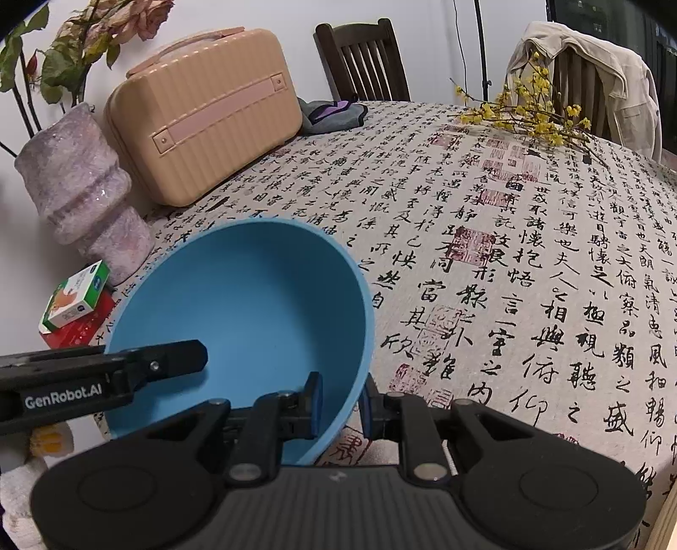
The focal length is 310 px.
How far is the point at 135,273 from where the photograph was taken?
372mm

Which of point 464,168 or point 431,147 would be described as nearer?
point 464,168

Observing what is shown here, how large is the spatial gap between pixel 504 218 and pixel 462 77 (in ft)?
5.323

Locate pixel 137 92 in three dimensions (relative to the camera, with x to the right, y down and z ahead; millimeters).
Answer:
(-275, -290, 286)

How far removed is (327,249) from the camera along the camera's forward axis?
149 millimetres

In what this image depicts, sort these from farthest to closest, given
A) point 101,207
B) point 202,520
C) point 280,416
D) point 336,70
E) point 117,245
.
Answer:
1. point 336,70
2. point 117,245
3. point 101,207
4. point 280,416
5. point 202,520

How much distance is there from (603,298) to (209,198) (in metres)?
0.539

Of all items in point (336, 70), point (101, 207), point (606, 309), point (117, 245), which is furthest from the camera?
point (336, 70)

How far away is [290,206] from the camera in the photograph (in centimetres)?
38.0

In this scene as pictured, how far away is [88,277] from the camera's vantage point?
297 millimetres

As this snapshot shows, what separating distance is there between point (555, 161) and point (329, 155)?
1.178 feet

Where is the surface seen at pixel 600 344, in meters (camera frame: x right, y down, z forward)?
(0.201, 0.030, 0.180)

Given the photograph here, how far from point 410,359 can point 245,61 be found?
1.680ft

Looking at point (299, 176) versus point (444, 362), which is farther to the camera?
point (299, 176)

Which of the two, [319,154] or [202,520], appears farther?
[319,154]

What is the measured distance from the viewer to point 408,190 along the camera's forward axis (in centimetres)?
35.2

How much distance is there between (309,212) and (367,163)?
131mm

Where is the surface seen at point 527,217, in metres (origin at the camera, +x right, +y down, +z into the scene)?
(0.200, -0.094, 0.284)

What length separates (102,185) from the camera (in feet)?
0.937

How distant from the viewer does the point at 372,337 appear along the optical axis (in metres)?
0.116

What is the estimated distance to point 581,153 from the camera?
1.202ft

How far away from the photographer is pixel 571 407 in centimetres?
16.0

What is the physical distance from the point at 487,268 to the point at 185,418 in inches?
9.99
